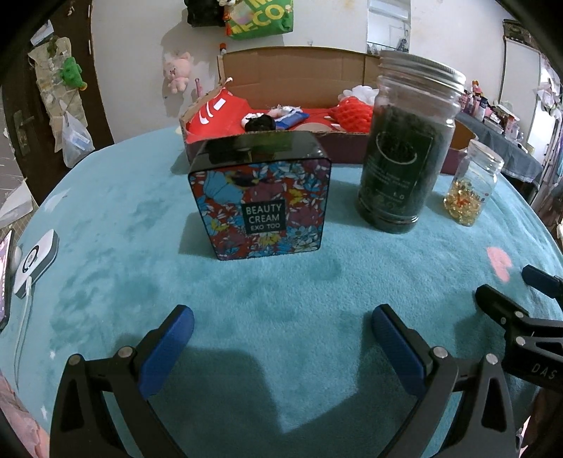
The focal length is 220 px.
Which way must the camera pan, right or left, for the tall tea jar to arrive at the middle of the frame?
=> Right.
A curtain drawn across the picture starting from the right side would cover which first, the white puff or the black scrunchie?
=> The white puff.
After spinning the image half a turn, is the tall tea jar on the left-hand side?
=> Yes.
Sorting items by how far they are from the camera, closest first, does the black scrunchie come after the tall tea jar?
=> Yes.
